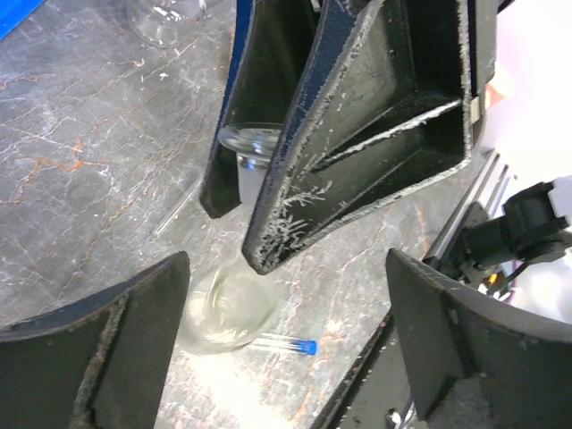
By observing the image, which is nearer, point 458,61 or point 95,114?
point 458,61

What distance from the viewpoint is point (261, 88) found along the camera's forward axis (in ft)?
0.43

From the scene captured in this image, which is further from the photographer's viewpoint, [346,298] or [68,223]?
[346,298]

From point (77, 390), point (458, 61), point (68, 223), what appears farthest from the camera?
point (68, 223)

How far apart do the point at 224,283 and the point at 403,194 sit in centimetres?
22.9

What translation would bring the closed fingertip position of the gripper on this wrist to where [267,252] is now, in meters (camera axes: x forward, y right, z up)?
(-0.042, -0.005, 0.007)

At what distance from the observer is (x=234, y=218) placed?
13.41 inches

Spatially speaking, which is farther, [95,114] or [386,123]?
[95,114]

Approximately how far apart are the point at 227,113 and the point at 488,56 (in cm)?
8.9

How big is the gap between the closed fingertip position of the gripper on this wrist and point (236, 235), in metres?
0.19

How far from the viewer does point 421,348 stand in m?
0.11

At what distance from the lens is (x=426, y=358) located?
0.11m

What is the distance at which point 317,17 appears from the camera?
13.3cm

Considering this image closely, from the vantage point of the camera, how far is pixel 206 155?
1.148ft

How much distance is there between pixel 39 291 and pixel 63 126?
5.35 inches

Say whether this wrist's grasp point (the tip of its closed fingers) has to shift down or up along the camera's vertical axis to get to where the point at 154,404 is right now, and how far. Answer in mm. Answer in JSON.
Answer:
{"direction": "down", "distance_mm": 42}

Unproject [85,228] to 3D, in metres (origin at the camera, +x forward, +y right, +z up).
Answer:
(0.268, -0.158, -0.010)

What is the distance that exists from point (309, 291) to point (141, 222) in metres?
0.17

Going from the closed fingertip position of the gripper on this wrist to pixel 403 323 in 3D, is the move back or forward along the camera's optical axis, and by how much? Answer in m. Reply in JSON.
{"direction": "back", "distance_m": 0.022}

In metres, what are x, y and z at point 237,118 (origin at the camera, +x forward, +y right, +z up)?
(0.130, -0.020, 0.036)

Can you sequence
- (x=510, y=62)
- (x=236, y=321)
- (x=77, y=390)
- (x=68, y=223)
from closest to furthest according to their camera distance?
1. (x=77, y=390)
2. (x=68, y=223)
3. (x=236, y=321)
4. (x=510, y=62)

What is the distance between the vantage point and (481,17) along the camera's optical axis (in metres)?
0.10

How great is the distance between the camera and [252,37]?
0.402 feet

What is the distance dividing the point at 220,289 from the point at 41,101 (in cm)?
21.5

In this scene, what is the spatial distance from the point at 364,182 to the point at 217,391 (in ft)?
0.77

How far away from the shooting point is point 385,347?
379mm

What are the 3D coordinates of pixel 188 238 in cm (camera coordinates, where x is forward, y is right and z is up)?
(30.8, -9.1, -2.0)
